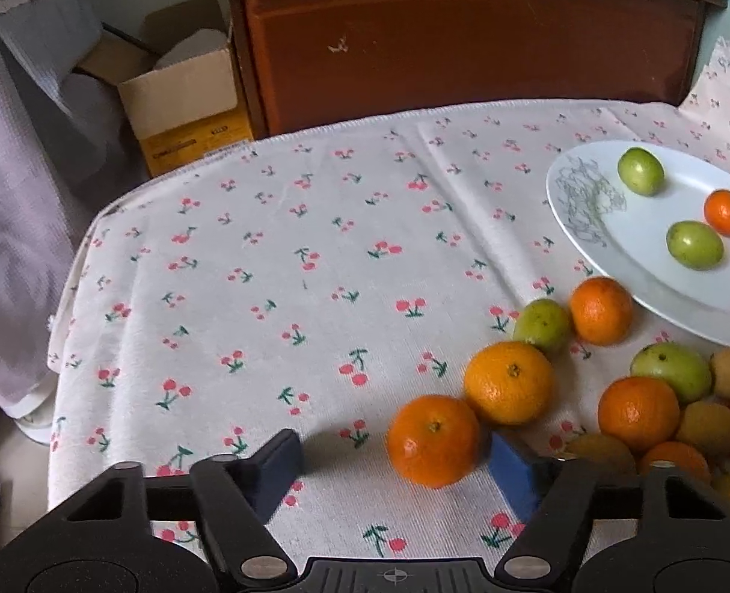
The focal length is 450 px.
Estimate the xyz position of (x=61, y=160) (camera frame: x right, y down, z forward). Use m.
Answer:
(-0.313, -0.143, 0.368)

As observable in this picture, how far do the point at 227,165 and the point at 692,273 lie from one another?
0.325 metres

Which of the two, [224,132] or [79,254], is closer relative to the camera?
[79,254]

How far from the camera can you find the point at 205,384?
0.191 metres

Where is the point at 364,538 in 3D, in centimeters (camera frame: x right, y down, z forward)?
(-0.1, 8.3, 13.9)

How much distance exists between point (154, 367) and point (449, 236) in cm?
17.1

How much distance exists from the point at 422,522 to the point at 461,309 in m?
0.103

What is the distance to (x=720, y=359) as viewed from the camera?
15.2 cm

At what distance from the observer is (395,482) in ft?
0.504

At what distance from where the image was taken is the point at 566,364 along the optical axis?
0.592 ft

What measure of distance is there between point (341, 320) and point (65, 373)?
0.156m

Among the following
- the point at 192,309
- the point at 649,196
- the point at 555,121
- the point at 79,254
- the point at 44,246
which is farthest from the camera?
the point at 44,246

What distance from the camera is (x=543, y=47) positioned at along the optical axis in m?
0.327

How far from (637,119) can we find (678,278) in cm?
23.5

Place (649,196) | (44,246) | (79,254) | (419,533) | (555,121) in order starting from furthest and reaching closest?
(44,246) → (555,121) → (79,254) → (649,196) → (419,533)

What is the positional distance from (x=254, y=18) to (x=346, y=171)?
14.0 centimetres

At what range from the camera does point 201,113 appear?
43.2cm

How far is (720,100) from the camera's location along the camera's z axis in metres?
0.324

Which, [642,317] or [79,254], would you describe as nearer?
[642,317]

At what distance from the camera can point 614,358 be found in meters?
0.180

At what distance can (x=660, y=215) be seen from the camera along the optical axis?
0.802 feet

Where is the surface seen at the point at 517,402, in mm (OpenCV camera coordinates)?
(53, 37, 148)
